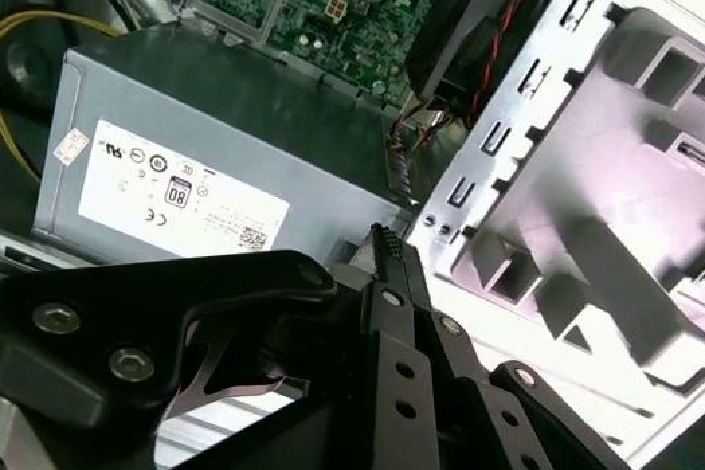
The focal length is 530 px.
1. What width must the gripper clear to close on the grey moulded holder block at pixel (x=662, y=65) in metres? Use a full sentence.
The real width of the grey moulded holder block at pixel (x=662, y=65) is roughly 0.050 metres.
